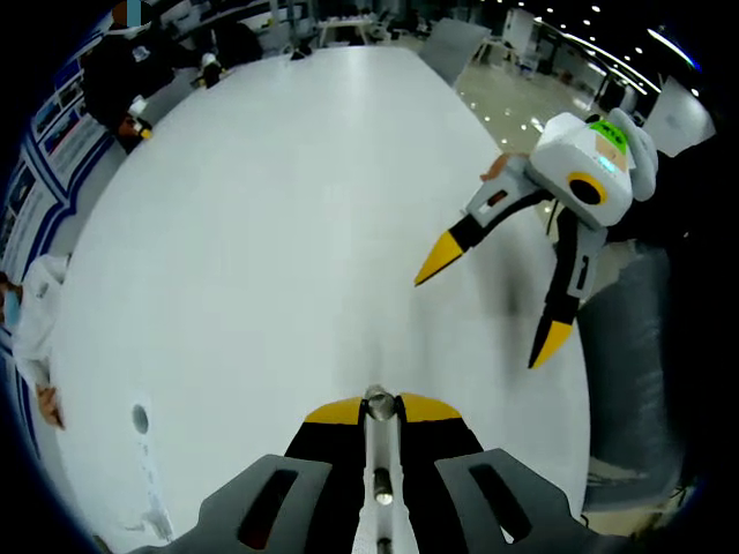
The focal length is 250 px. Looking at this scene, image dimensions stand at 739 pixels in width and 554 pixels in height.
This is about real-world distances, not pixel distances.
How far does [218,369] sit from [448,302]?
0.264 meters

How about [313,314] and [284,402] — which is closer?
[284,402]

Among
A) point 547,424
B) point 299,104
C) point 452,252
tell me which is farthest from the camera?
point 299,104

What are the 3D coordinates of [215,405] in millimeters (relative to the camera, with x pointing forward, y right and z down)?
(198, -173, 132)

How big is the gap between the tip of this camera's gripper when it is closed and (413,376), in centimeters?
11.9

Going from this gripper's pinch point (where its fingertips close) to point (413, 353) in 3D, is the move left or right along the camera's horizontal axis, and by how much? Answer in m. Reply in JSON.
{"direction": "right", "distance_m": 0.034}

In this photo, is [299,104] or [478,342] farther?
[299,104]

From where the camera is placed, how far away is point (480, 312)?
255 millimetres

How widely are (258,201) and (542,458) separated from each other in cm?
50.4

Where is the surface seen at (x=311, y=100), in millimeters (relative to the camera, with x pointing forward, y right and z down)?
(467, -160, -448)

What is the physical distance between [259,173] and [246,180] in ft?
0.079

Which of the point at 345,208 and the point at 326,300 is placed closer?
the point at 326,300

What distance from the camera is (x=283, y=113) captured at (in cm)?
43.8

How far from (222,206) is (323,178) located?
0.543ft

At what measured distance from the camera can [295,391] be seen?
0.213 m

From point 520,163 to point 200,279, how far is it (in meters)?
0.362

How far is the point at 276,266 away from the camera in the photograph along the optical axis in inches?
10.64

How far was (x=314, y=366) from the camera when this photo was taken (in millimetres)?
225

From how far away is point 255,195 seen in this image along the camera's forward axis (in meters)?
0.319

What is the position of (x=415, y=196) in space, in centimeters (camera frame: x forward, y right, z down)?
(32.3, 5.4, -12.0)

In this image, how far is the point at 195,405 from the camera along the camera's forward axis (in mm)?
194

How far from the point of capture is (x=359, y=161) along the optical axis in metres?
0.354

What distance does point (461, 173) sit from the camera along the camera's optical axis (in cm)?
35.2

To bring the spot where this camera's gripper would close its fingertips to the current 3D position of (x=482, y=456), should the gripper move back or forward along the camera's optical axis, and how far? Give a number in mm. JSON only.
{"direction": "back", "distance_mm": 63}

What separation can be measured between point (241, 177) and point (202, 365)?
298 mm

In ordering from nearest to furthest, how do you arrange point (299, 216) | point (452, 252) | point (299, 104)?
point (452, 252) → point (299, 216) → point (299, 104)

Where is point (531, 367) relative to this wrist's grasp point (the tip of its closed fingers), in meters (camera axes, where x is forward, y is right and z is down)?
(0.049, 0.125, 0.011)
